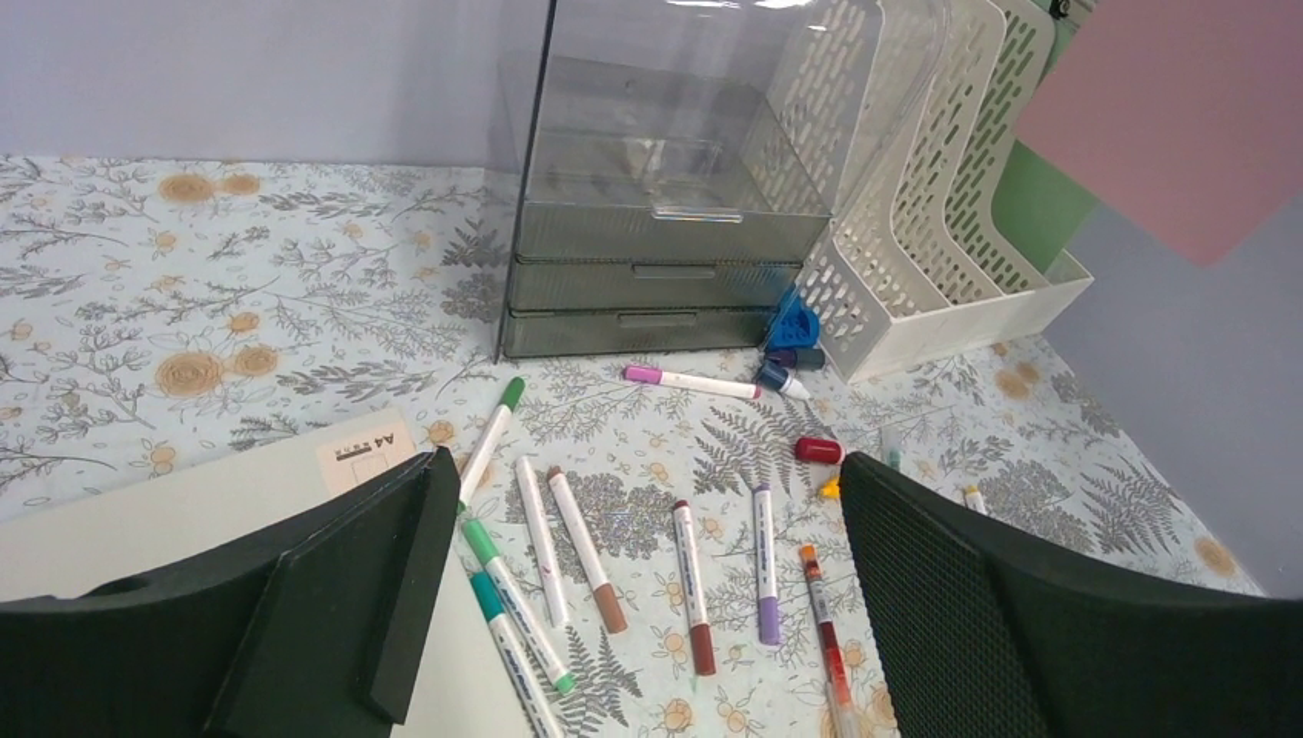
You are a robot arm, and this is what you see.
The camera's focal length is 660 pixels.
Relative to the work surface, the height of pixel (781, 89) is 7.1 inches.
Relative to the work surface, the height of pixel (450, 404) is 0.0 inches.
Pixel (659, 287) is 3.4 inches above the work surface.
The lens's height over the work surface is 16.8 inches.
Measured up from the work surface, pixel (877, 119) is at 8.4 inches.
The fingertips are 12.0 inches off the work surface.
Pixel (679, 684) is 0.0 inches above the work surface.
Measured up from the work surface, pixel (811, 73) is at 8.2 inches.
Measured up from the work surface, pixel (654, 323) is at 1.8 inches.
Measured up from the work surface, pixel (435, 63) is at 4.2 inches.
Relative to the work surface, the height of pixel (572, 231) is 5.5 inches.
